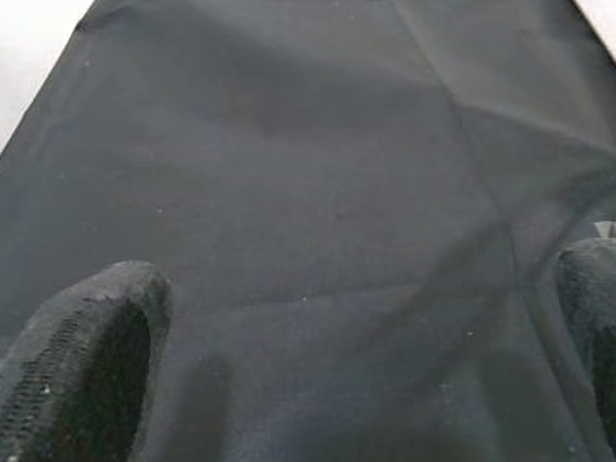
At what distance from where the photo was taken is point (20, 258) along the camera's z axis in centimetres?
23.0

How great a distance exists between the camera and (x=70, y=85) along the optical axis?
31.2 centimetres

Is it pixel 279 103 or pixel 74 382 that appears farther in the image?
pixel 279 103

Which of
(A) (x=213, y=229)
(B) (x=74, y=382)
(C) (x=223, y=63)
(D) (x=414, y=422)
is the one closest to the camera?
(B) (x=74, y=382)

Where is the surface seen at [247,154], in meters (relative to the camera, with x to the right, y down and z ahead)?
(-0.026, -0.033, 0.263)

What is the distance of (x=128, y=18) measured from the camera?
358mm

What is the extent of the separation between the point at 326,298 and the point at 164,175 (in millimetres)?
94

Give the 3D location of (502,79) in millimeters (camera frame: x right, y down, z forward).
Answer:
(93, -73, 290)

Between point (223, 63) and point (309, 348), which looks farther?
point (223, 63)

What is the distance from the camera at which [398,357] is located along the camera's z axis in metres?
0.19

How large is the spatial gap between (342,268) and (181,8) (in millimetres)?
219

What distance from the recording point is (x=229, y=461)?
171 mm

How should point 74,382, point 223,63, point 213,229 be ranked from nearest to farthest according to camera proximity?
point 74,382, point 213,229, point 223,63

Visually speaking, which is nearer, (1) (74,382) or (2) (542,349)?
(1) (74,382)

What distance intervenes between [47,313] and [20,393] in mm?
14

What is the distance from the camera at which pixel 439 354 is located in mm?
189

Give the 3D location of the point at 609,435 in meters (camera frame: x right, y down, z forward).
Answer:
(0.042, 0.028, 0.084)

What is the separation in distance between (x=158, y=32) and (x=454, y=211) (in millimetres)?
208

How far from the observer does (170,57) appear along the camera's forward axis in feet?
1.07

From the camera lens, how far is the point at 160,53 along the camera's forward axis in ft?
1.08

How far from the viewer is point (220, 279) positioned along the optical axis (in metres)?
0.22

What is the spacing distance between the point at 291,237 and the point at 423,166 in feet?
0.21
